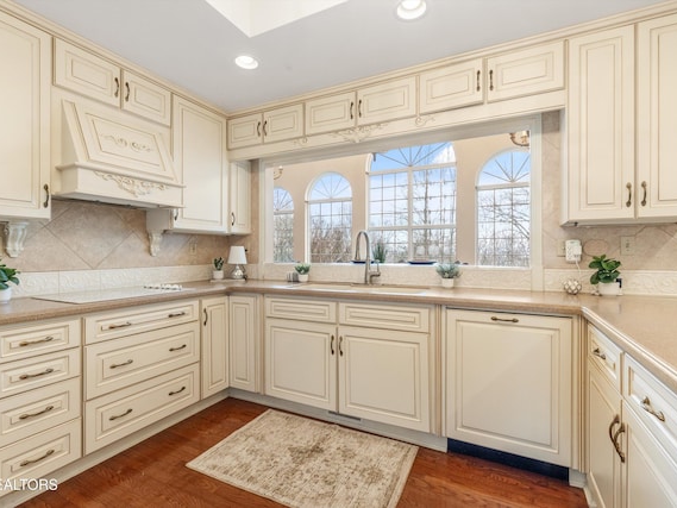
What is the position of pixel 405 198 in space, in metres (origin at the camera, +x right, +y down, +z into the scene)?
(1.07, -0.90, 5.60)

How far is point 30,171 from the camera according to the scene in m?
1.81

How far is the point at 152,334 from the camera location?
85.0 inches

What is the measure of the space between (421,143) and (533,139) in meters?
0.74

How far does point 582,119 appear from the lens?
6.36 ft

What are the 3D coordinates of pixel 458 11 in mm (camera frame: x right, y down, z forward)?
(628, -1273, 1827)

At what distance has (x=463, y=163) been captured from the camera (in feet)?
18.3

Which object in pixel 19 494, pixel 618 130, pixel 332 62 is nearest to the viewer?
pixel 19 494

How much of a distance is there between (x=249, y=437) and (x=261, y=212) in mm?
1928

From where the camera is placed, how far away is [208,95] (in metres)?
2.75

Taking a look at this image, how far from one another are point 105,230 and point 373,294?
1946mm

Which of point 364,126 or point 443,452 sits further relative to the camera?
point 364,126

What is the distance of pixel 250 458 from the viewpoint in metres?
1.96

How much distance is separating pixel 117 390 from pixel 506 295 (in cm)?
233

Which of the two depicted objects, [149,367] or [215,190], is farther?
[215,190]

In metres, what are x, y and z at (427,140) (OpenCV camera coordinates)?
(0.66, -0.84, 2.59)

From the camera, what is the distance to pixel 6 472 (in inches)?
59.2

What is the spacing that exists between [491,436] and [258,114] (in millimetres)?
2850

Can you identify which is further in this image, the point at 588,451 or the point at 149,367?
the point at 149,367

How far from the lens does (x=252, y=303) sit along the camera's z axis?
266 centimetres

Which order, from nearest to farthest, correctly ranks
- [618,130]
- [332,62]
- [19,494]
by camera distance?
[19,494], [618,130], [332,62]

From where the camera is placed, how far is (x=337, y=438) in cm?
219

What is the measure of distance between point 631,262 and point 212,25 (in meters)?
2.78
